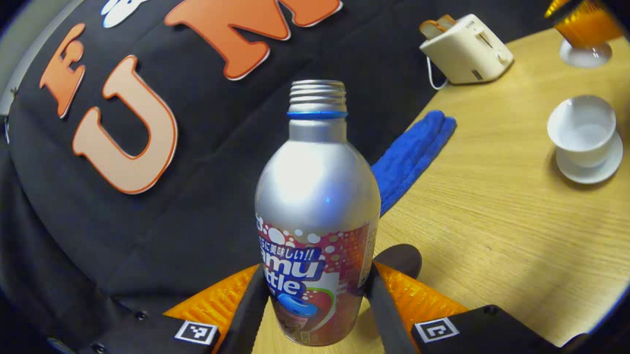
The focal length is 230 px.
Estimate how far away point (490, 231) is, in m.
0.161
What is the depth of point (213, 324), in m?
0.070
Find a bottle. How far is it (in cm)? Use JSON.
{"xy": [318, 189], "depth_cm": 8.8}
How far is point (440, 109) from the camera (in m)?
0.447
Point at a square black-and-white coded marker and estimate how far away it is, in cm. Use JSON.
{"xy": [197, 332], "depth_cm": 5.8}
